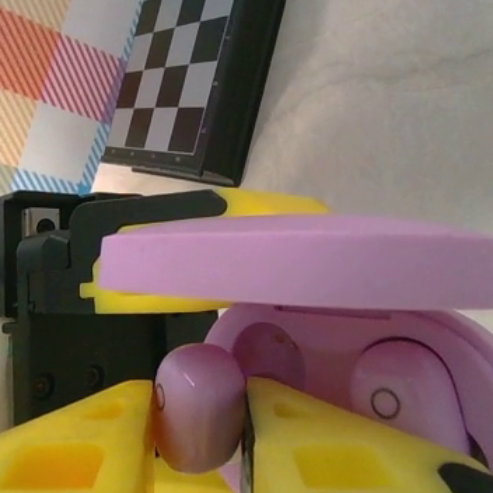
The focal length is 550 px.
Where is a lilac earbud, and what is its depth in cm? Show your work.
Location: (200, 383)
Edge pixels: (200, 345), (200, 472)
Span in the image = 472 − 345 = 127 px
Physical span ≈ 1.9 cm
Depth = focal length × physical span ÷ span in the image = 550 × 1.9 ÷ 127 = 8.2 cm
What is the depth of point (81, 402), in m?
0.081
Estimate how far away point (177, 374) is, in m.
0.083
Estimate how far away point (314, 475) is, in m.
0.069
